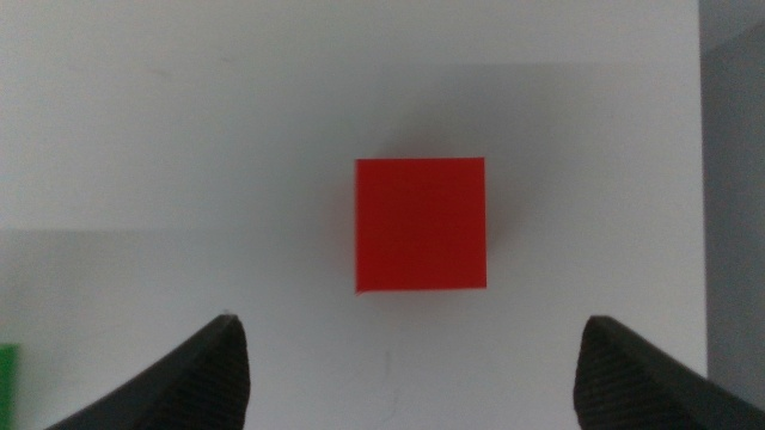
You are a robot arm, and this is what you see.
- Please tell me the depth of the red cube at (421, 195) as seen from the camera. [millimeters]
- 210 mm.
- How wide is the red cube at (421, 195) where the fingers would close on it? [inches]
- 2.0 in
